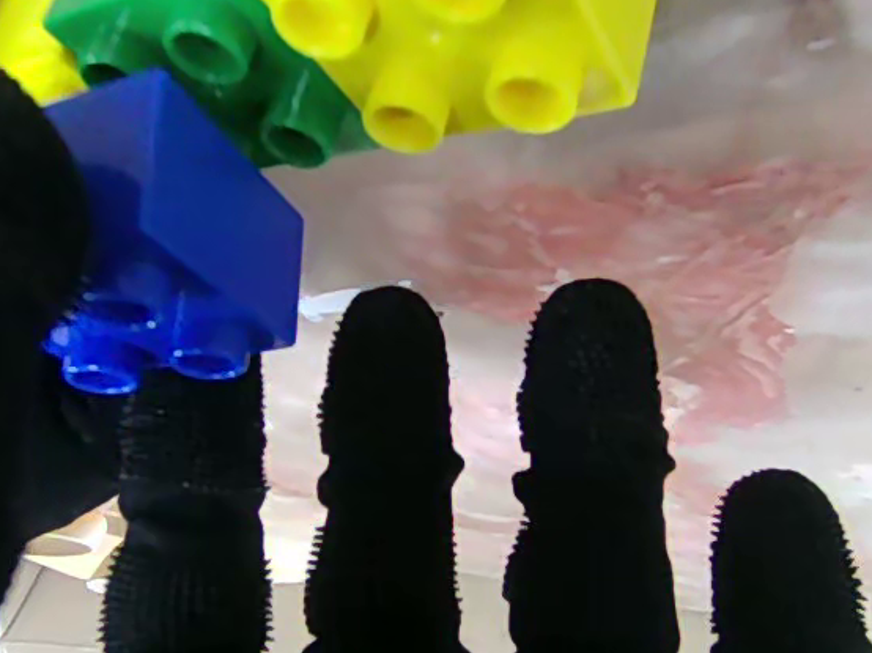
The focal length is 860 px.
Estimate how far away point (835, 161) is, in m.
0.118
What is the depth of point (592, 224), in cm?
14.6
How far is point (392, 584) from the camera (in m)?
0.134
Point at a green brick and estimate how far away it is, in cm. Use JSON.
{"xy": [156, 8], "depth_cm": 9.9}
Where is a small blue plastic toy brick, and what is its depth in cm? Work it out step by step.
Location: (191, 279)
Opposite edges: (174, 369), (176, 83)
Size in pixels = sqrt((176 - 174)**2 + (369 - 83)**2) = 286 px
Physical size ~ 3.5 cm
Depth = focal length * physical size / size in pixels = 860 * 3.5 / 286 = 10.5 cm
